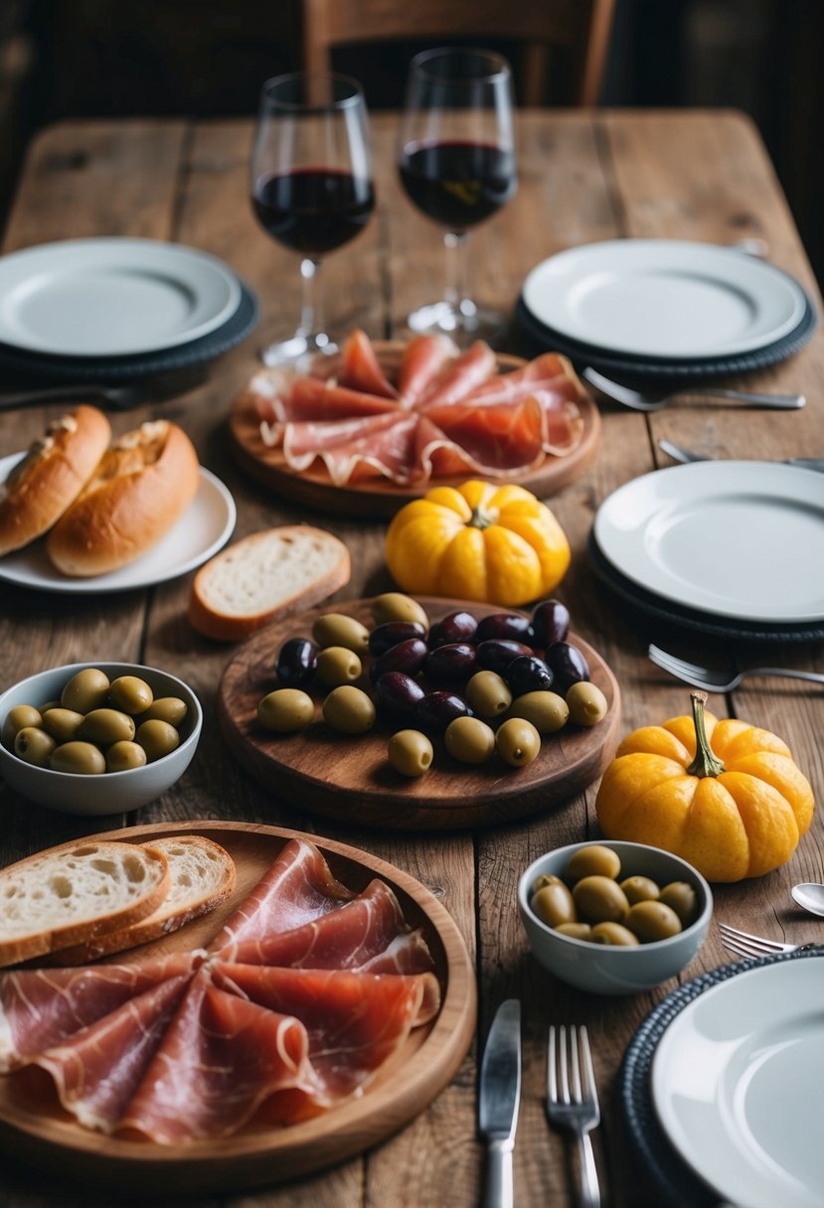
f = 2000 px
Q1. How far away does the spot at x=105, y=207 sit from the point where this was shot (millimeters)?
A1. 1942 millimeters

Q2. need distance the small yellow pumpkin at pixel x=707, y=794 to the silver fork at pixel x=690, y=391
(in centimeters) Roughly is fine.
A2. 57 centimeters

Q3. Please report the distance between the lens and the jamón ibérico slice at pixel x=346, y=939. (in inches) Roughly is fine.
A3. 43 inches

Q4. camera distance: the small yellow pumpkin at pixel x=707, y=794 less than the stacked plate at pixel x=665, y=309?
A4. yes

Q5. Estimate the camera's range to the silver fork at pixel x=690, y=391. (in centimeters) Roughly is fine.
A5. 163 centimeters

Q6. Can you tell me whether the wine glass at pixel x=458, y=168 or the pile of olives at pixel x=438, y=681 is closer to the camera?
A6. the pile of olives

